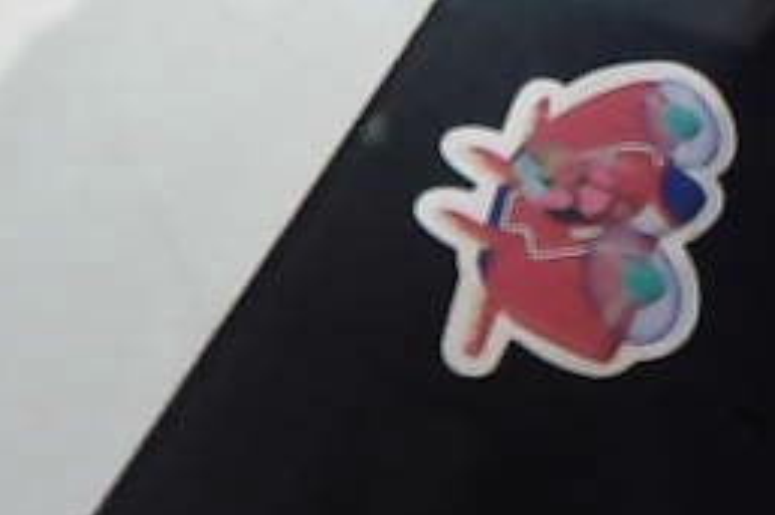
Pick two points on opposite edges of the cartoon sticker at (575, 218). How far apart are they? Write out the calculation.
Actual size: about 3.5 cm
Edge pixels: (417, 218), (716, 218)
Size in pixels = 716 - 417 = 299 px
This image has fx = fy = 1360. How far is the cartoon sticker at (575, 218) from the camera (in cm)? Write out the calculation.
Distance from the camera = focal length * actual size / size in pixels = 1360 * 3.5 / 299 = 15.9 cm
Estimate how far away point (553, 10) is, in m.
0.172
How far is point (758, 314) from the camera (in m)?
0.154
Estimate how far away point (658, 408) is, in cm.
14.5
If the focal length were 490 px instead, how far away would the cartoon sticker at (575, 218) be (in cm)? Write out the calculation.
Distance from the camera = focal length * actual size / size in pixels = 490 * 3.5 / 299 = 5.7 cm
